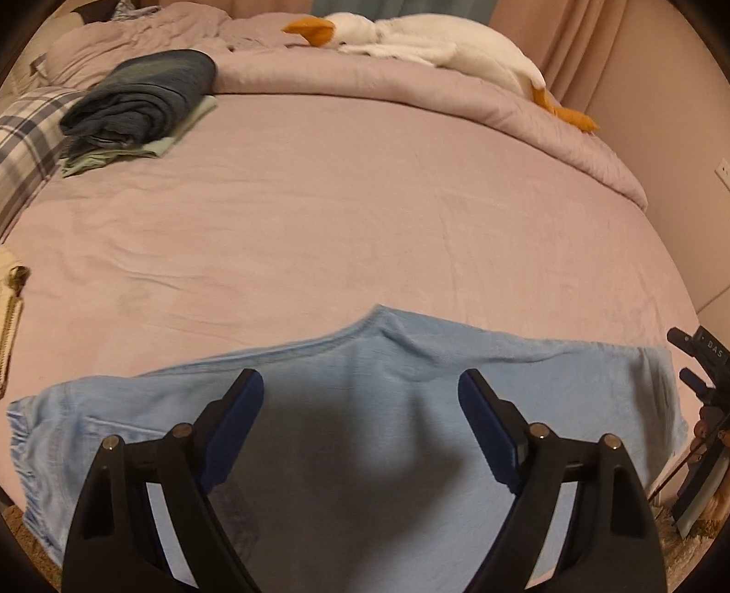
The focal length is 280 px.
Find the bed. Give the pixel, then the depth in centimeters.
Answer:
(345, 217), 24.1 centimeters

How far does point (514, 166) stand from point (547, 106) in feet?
1.500

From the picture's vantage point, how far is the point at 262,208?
0.760ft

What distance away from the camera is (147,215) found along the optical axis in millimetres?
206

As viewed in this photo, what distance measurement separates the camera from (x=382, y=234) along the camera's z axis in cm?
23.8

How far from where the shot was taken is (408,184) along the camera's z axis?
288 millimetres

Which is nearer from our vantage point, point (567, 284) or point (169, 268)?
point (169, 268)

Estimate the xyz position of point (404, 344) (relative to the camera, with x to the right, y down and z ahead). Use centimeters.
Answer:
(2.3, 2.9, 16.6)

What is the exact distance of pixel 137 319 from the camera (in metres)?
0.155

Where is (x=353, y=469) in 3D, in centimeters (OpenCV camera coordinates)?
(-0.6, 9.2, 13.1)

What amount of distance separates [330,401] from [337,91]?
500mm

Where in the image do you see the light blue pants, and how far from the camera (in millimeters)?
(401, 365), 164 millimeters

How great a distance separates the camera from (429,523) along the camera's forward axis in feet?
0.387

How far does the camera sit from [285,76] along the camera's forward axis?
0.370 m

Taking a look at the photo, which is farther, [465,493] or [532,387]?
[532,387]

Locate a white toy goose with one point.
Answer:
(423, 38)

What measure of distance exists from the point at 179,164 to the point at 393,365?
0.320 m

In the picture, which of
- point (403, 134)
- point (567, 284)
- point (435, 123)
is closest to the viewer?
point (567, 284)

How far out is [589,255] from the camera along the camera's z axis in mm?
299

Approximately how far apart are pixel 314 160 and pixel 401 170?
10.0 centimetres
